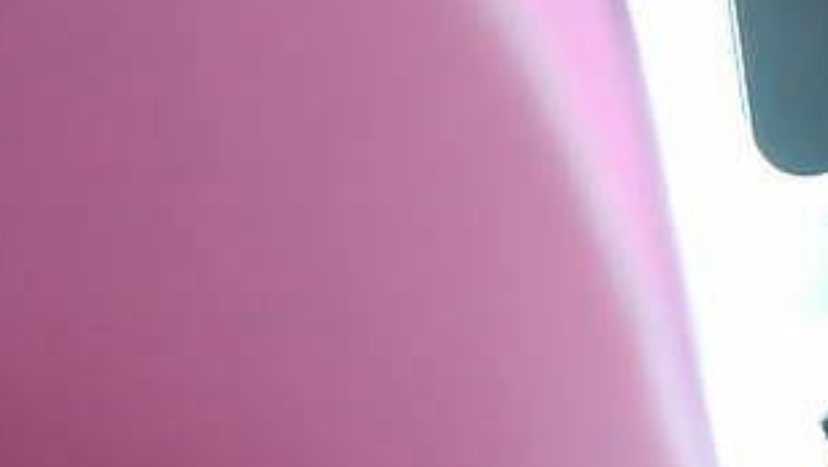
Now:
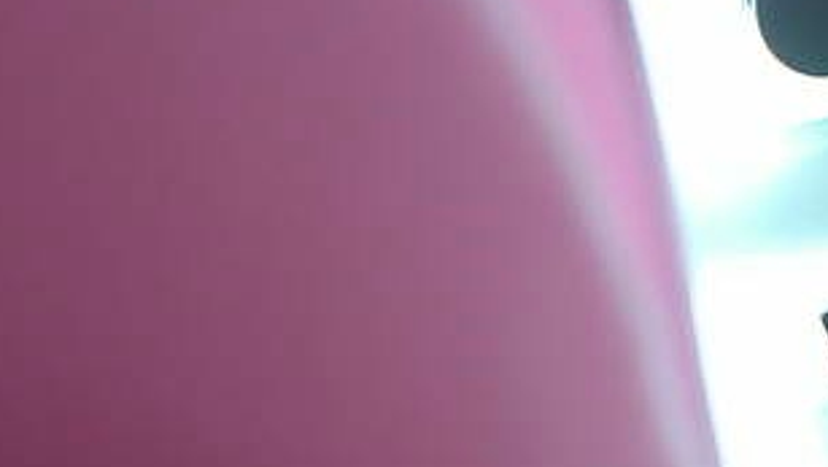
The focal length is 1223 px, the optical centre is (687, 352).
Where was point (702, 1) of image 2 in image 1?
[700, 87]
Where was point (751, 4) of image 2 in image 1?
[745, 124]
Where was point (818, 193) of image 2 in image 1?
[811, 285]
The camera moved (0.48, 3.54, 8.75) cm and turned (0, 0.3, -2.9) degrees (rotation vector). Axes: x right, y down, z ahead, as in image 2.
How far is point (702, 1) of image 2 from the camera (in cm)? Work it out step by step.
Match in image 1: (700, 87)
Lens distortion: small
With the camera's turn undone = (700, 87) rotated by (0, -0.3, 2.9) degrees = (707, 88)
Shift in y = 88 − 1 = 87 px
Pixels from centre = 88 − 352 = -264 px
Depth = (focal length × move down − pixels from centre × move ahead) ÷ shift = (1223 × 3.54 − (-264) × 8.75) ÷ 87 = (4329.42 − (-2310)) ÷ 87 = 6639.42 ÷ 87 = 76.3 cm
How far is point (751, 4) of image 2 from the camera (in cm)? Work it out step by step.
Match in image 1: (745, 124)
Lens distortion: small
With the camera's turn undone = (745, 124) rotated by (0, -0.3, 2.9) degrees = (750, 127)
Shift in y = 127 − 4 = 123 px
Pixels from centre = 127 − 352 = -225 px
Depth = (focal length × move down − pixels from centre × move ahead) ÷ shift = (1223 × 3.54 − (-225) × 8.75) ÷ 123 = (4329.42 − (-1968.75)) ÷ 123 = 6298.17 ÷ 123 = 51.2 cm
